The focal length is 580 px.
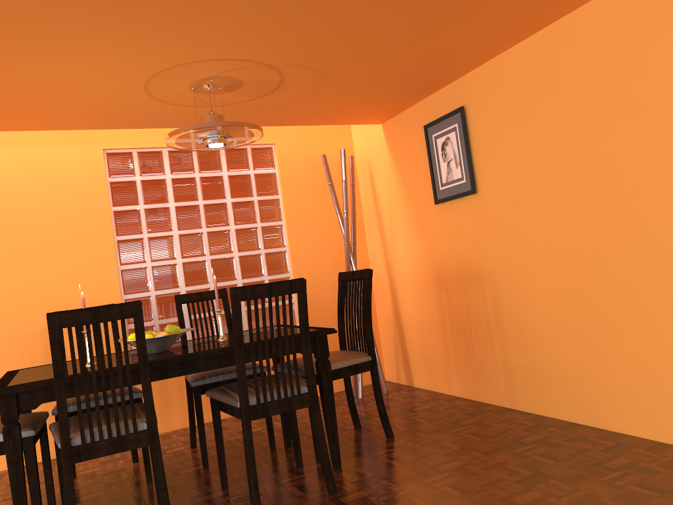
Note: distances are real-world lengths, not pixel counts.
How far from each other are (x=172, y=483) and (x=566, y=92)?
92.5 inches

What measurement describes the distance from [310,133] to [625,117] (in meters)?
2.26

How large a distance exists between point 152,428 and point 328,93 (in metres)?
1.84

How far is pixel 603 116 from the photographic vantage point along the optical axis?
89.6 inches

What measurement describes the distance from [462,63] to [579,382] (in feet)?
5.13

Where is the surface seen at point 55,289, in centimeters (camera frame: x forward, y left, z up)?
(328, 158, -21)

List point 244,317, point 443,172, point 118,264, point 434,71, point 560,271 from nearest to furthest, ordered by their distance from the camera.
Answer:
point 560,271 → point 434,71 → point 443,172 → point 118,264 → point 244,317

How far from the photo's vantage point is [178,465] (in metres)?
2.75

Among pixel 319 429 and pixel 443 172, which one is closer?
pixel 319 429

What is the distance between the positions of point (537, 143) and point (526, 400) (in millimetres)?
1234

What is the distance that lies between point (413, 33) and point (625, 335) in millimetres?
1468

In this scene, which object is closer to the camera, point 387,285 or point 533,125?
point 533,125

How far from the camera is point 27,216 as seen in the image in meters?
3.26

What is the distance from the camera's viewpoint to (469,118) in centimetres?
299

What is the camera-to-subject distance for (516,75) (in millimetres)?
2663

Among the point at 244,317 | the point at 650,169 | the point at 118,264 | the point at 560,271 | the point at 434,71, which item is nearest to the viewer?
the point at 650,169

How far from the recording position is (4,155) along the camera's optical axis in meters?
3.24

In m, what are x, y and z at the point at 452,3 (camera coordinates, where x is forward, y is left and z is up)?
(2.12, -0.42, 0.91)

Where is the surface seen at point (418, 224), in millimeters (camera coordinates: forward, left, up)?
(3525, -495, 169)

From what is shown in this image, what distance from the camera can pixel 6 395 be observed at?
6.32ft

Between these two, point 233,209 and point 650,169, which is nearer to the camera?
point 650,169

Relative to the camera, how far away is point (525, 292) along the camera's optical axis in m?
2.77

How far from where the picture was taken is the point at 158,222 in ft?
11.7
